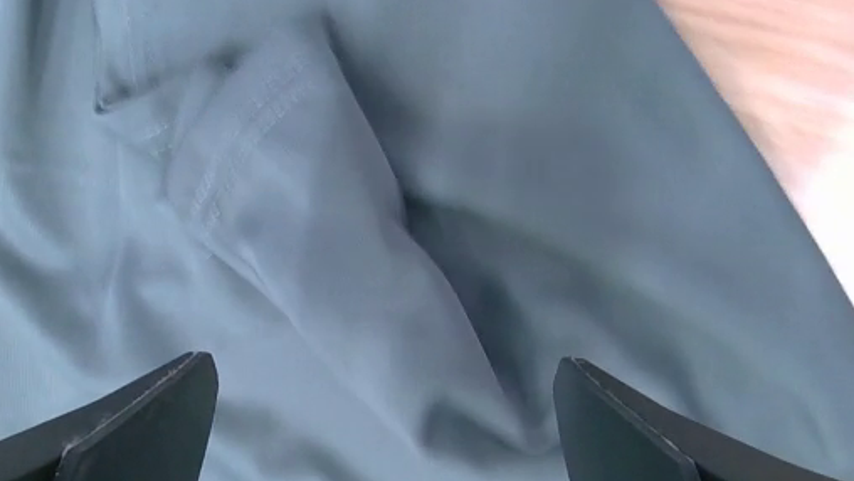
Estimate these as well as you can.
What distance is the grey fabric at x=380, y=143 from the robot's fingertips (cm)?
Answer: Around 8.6 cm, I'd say.
